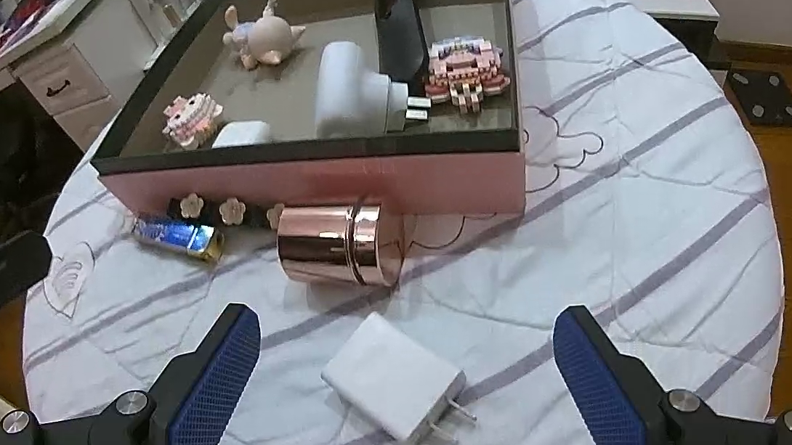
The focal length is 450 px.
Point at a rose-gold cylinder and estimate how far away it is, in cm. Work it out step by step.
Pixel: (337, 246)
Edges: (339, 205), (339, 282)
Apparent size = 282 - 205 = 77 px
Real size ~ 3.6 cm
Distance = focal length * real size / apparent size = 450 * 3.6 / 77 = 21.0 cm
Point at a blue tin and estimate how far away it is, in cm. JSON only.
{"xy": [177, 237], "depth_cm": 25.6}
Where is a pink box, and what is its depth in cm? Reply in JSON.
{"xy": [312, 184], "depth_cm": 23.4}
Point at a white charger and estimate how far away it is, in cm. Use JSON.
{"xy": [395, 384], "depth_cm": 17.1}
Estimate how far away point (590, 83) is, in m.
0.274
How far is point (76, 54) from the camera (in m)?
0.829
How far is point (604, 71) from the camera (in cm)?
27.8
